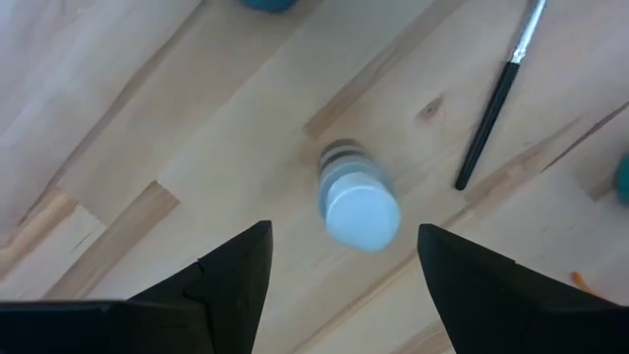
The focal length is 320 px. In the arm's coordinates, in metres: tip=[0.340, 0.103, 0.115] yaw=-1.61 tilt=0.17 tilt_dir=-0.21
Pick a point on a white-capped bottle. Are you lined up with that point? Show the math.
White-capped bottle: pixel (356, 200)
Spot straight below the gripper: (344, 229)
Error right in the picture ≈ 0.004 m
Error up in the picture ≈ 0.011 m
Picture right, in the arm's axes = (cos(yaw), sin(yaw)) = (cos(-1.61), sin(-1.61)) = (-0.039, -0.999)
Picture up, in the arm's axes = (-sin(yaw), cos(yaw)) = (0.999, -0.039)
Move = error right * picture right + error up * picture up = 0.004 * (-0.039, -0.999) + 0.011 * (0.999, -0.039) = (0.011, -0.004) m
Goal = tip + move = (0.340, 0.103) + (0.011, -0.004) = (0.351, 0.099) m
Length of the move = sqrt(0.011^2 + (-0.004)^2) = 0.012 m
Lined up (within 0.02 m)? 0.012 < 0.02, so yes
